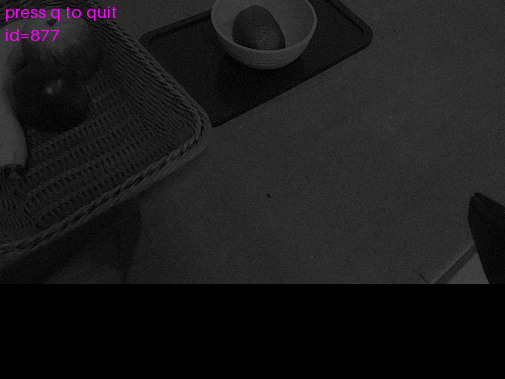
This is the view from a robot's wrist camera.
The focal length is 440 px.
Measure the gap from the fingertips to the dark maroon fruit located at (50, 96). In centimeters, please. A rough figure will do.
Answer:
Approximately 37 cm.
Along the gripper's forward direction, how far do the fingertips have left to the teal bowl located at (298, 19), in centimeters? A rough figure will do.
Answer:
Approximately 43 cm.
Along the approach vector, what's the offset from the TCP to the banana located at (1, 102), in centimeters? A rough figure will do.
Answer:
Approximately 28 cm.
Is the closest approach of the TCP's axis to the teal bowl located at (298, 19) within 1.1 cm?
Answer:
No.
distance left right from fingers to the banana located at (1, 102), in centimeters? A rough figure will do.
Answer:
28 cm left.
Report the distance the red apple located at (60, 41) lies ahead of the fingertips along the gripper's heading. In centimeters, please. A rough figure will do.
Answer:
Approximately 32 cm.
